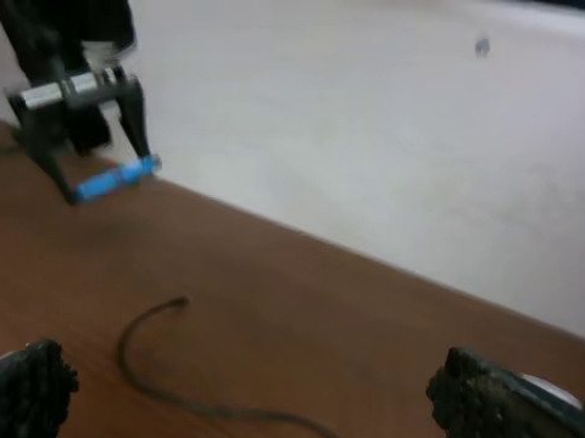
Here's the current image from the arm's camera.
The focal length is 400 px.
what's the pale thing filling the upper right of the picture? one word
Wall
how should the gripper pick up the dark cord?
Close the fingers across its width close to the surface, and lift slowly since it's flexible and the rest will trail.
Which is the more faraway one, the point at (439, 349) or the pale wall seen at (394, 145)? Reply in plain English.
Of the point at (439, 349) and the pale wall seen at (394, 145), the more distant from the viewpoint is the pale wall seen at (394, 145).
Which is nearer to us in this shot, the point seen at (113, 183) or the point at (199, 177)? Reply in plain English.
When the point seen at (113, 183) and the point at (199, 177) are compared by distance to the camera, the closer is the point seen at (113, 183).
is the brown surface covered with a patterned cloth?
No, it's a bare plain brown surface.
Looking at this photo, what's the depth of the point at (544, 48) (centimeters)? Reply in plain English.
Seen from the camera, the point at (544, 48) lies at a depth of 50.5 cm.
